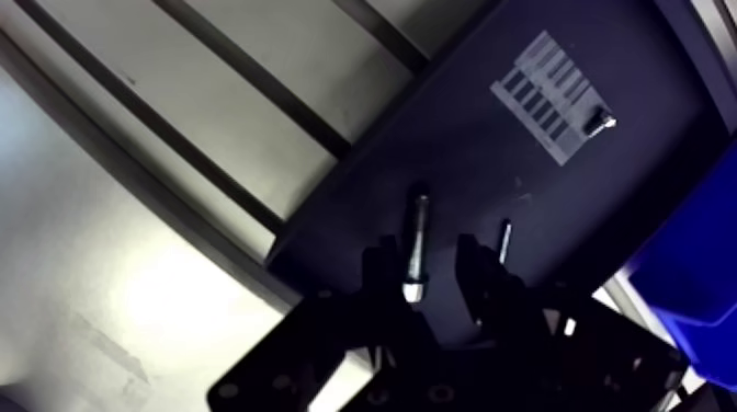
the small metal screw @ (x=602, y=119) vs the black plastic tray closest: the small metal screw
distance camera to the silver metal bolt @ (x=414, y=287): 19.0 centimetres
